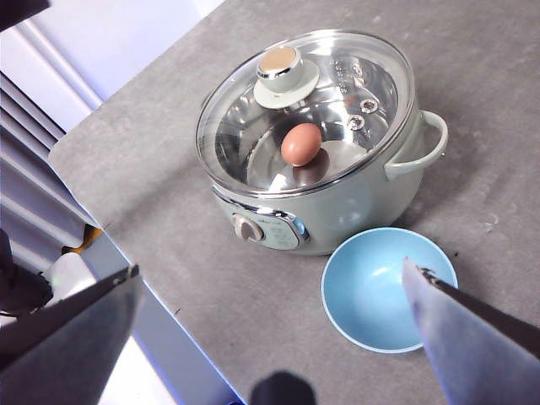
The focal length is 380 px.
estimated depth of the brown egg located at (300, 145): 444 millimeters
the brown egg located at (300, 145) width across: 45 millimeters
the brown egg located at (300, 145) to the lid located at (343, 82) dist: 92 millimeters
